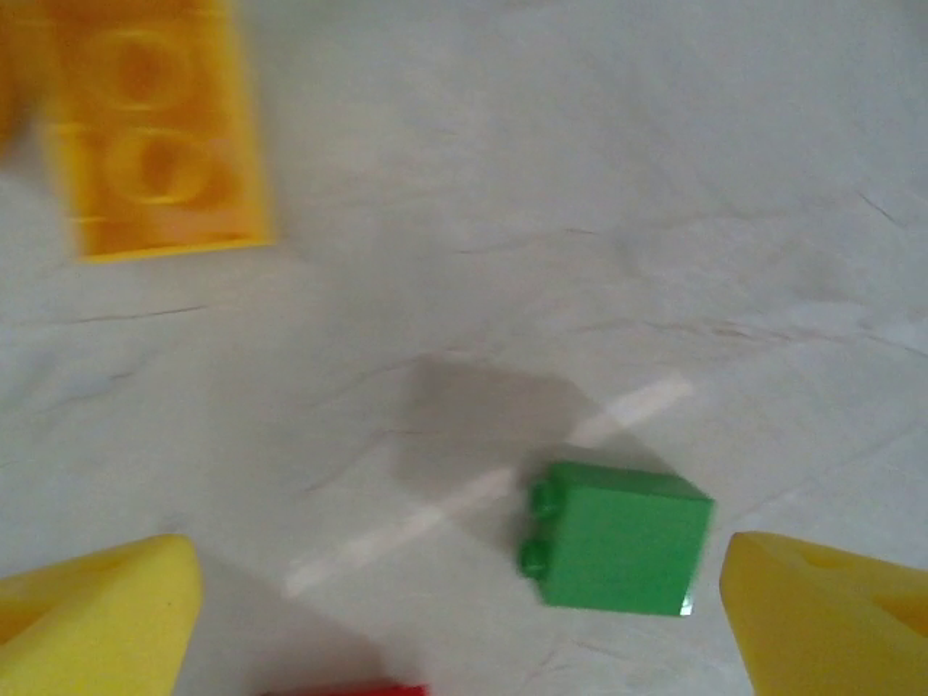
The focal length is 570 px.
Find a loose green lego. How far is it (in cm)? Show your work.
Position in the image: (616, 537)
Edge pixels: (526, 529), (702, 550)
Apparent size = √((702 − 526)² + (550 − 529)²) = 177 px
Real size ≈ 4.3 cm
Depth = focal length × real size / apparent size = 570 × 4.3 / 177 = 13.8 cm
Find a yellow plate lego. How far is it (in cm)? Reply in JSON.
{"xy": [154, 138], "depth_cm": 10.1}
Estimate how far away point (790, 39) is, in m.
0.14
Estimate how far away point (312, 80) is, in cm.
12.2
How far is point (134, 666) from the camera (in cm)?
7.6
